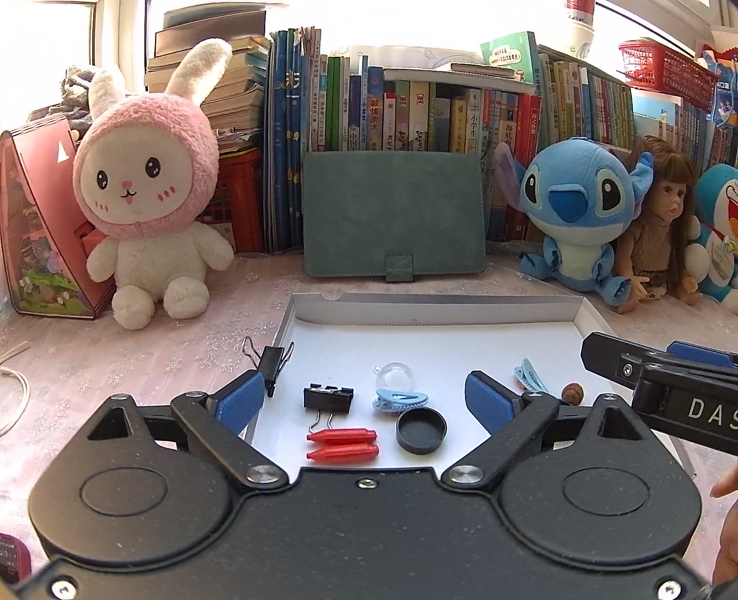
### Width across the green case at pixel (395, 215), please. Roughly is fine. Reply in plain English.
The green case at pixel (395, 215) is approximately 22cm in width.

